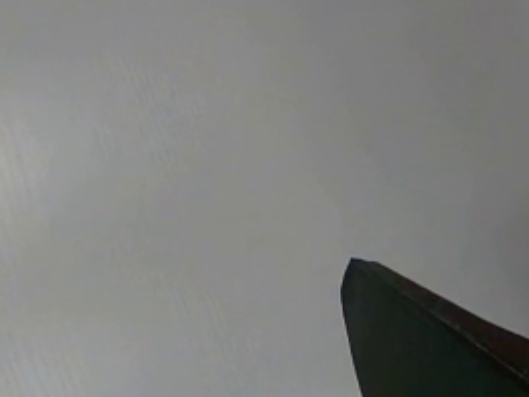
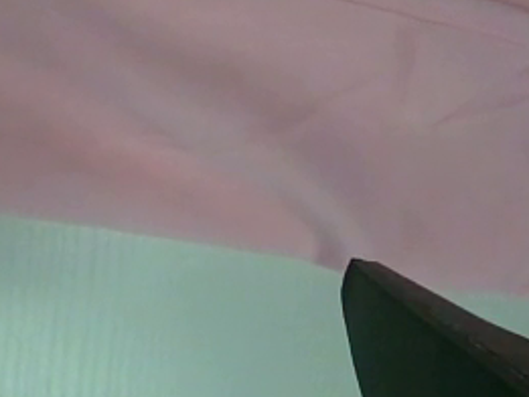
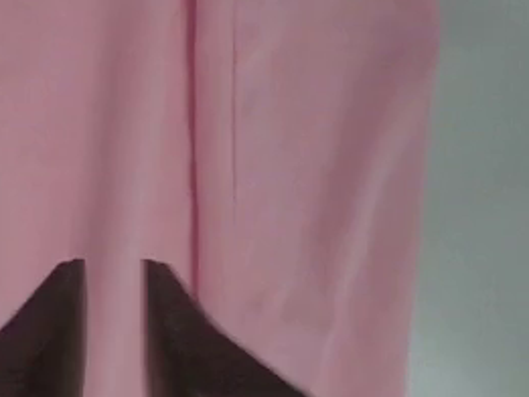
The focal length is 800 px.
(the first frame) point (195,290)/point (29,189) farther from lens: point (195,290)
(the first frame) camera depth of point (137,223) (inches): 14.9
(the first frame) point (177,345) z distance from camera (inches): 15.5
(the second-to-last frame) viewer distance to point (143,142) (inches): 10.4
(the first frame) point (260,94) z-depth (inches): 16.8
